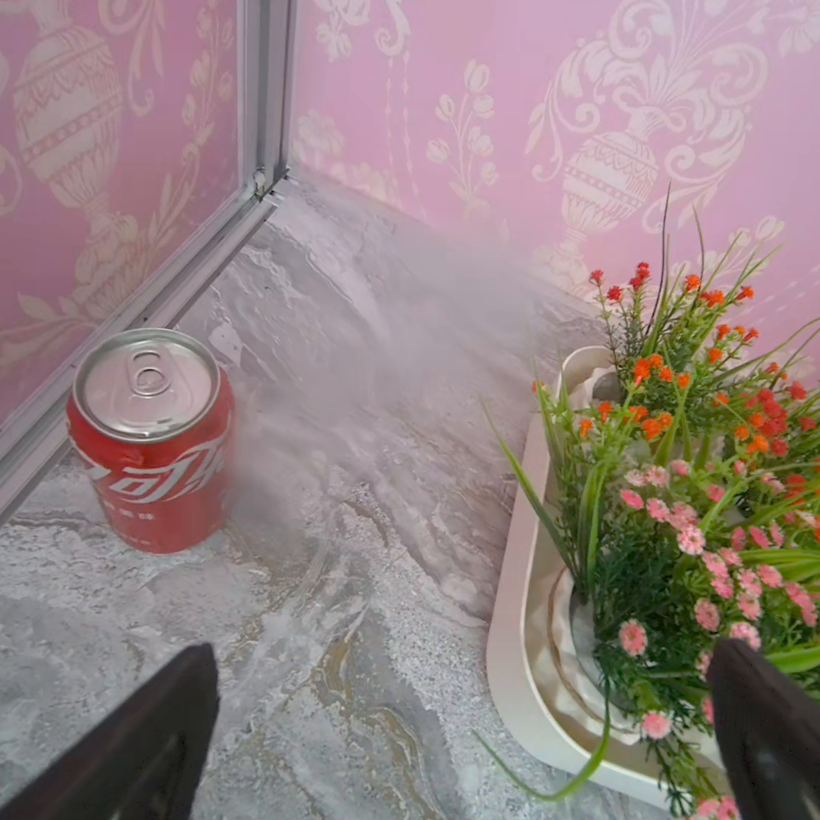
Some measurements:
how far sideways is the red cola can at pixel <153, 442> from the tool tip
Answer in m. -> Left 0.13 m
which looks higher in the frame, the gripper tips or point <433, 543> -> Point <433, 543>
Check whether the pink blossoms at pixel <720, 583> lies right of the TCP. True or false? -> True
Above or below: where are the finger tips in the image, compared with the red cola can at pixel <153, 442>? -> Below
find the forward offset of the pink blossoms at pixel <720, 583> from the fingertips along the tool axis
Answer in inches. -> 3 in
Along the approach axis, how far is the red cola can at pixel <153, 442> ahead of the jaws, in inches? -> 4 in
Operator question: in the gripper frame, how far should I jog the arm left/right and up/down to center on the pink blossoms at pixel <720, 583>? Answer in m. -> Right 0.10 m, down 0.07 m
